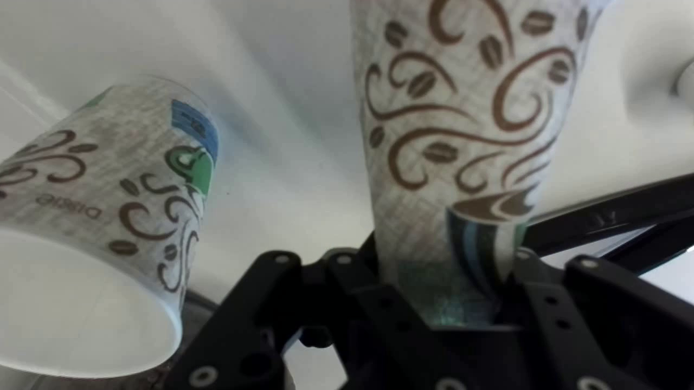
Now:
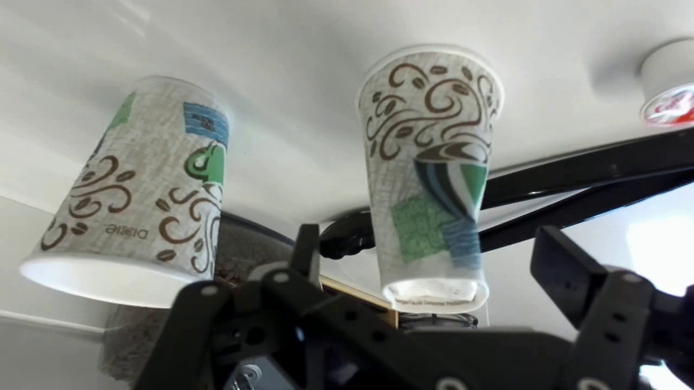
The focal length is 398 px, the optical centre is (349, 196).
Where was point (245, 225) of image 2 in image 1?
[208, 309]
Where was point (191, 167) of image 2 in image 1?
[174, 160]
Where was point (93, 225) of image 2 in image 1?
[17, 193]
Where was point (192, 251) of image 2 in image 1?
[161, 255]
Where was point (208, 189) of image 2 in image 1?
[191, 193]
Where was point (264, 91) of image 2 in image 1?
[270, 102]
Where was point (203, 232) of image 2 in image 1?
[178, 239]
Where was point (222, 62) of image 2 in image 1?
[228, 58]
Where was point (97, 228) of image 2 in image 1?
[23, 196]
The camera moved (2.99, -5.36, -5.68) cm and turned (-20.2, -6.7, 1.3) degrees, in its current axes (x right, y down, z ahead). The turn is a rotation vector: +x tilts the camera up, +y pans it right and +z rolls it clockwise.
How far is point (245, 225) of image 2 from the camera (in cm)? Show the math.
Match in image 1: (208, 309)
Lens distortion: small
Corrected for the turn = (208, 309) rotated by (20.2, 6.7, -1.3) degrees = (264, 167)
Disparity in y = 167 - 225 = -58 px
Pixels from centre = 167 - 196 = -29 px
Depth = (focal length · move down - pixels from centre · move ahead) / disparity = (398 · (-5.36) - (-29) · (-5.68)) / (-58) = (-2133.28 - 164.72) / (-58) = -2298 / (-58) = 39.6 cm
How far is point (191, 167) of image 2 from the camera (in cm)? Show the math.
Match in image 1: (174, 160)
Lens distortion: small
Corrected for the turn = (174, 160) rotated by (20.2, 6.7, -1.3) degrees = (211, 16)
Disparity in y = 16 - 167 = -151 px
Pixels from centre = 16 - 196 = -180 px
Depth = (focal length · move down - pixels from centre · move ahead) / disparity = (398 · (-5.36) - (-180) · (-5.68)) / (-151) = (-2133.28 - 1022.4) / (-151) = -3155.68 / (-151) = 20.9 cm
